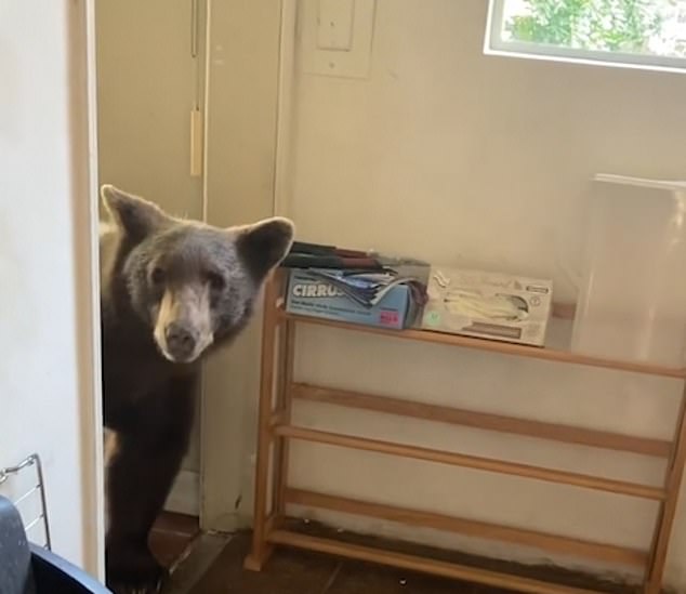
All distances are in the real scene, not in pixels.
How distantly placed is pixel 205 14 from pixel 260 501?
1070mm

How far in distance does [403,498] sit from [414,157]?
812 millimetres

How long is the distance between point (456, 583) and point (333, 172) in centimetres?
97

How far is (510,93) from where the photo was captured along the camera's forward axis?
197cm

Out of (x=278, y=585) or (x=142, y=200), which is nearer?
(x=142, y=200)

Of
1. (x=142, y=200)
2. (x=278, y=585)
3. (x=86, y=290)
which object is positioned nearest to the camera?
(x=86, y=290)

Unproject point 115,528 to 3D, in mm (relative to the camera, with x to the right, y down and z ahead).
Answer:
(-476, 484, 2031)

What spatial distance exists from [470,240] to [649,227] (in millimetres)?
383

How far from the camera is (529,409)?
7.09 ft

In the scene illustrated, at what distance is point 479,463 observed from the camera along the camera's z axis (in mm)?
2055

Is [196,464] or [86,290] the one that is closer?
[86,290]

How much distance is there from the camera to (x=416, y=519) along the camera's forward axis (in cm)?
223

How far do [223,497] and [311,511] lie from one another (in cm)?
22

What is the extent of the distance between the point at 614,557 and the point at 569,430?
0.31 m

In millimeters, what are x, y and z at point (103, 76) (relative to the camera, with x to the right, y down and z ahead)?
(-529, -487, 2145)

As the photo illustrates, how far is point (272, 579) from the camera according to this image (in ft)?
7.25

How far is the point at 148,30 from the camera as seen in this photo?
6.84ft

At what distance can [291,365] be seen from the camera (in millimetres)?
2234

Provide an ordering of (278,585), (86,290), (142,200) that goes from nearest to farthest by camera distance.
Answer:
1. (86,290)
2. (142,200)
3. (278,585)

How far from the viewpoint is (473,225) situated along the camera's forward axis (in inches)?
81.4

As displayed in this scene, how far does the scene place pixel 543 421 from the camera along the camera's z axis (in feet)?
7.09

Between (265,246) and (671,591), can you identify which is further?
(671,591)

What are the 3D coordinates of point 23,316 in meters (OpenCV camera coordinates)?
(-0.39, 0.02, 1.18)
